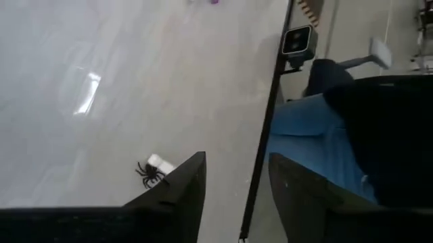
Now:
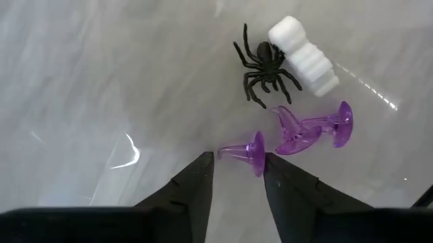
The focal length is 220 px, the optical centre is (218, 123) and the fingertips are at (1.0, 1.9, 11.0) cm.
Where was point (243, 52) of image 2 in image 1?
[140, 171]
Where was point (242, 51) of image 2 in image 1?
[139, 171]
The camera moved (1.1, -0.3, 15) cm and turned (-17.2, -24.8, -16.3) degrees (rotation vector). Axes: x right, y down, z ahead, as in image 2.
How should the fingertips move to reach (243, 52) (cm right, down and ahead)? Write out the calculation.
In image 1: (140, 171)
Lens distortion: small
Corrected for the turn = (140, 171) rotated by (17.2, 24.8, 16.3) degrees = (238, 94)
Disparity in y = 94 - 52 = 42 px
Pixels from centre = 94 - 123 = -29 px
Depth = (focal length · move down - pixels from centre · move ahead) / disparity = (220 · (-0.3) - (-29) · 15) / 42 = (-66 - (-435)) / 42 = 369 / 42 = 8.8 cm
Right of the camera = (x - centre x) · depth / focal length = (243 - 218) · 8.8 / 220 = 1.0 cm
Down from the camera = (y - centre y) · depth / focal length = (52 - 123) · 8.8 / 220 = -2.8 cm
Offset = (right, down, depth) - fingertips = (1.0, -2.8, 8.8) - (1.0, 1.9, 11.0) = (0.0, -4.7, -2.2) cm
Between the fingers? no
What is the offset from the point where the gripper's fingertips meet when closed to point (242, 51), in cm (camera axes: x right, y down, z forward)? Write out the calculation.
In image 1: (139, 171)
Lens distortion: small
Corrected for the turn = (139, 171) rotated by (17.2, 24.8, 16.3) degrees = (237, 94)
Disparity in y = 94 - 51 = 43 px
Pixels from centre = 94 - 123 = -29 px
Depth = (focal length · move down - pixels from centre · move ahead) / disparity = (220 · (-0.3) - (-29) · 15) / 43 = (-66 - (-435)) / 43 = 369 / 43 = 8.6 cm
Right of the camera = (x - centre x) · depth / focal length = (242 - 218) · 8.6 / 220 = 0.9 cm
Down from the camera = (y - centre y) · depth / focal length = (51 - 123) · 8.6 / 220 = -2.8 cm
Offset = (right, down, depth) - fingertips = (0.9, -2.8, 8.6) - (1.0, 1.9, 11.0) = (-0.1, -4.7, -2.4) cm
Between the fingers? no
